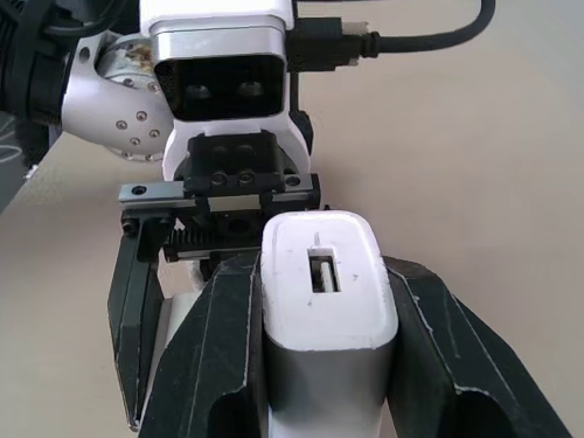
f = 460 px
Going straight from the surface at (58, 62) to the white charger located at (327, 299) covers 0.211 meters.
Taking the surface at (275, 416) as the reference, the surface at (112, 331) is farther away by 0.056 meters.
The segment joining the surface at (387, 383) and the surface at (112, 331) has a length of 0.092 meters.
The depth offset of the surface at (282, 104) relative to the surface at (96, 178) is -0.148 meters.
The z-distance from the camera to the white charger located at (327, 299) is 0.080 meters.
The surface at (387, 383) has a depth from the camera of 0.080 meters.
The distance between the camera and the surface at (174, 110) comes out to 0.161 meters.
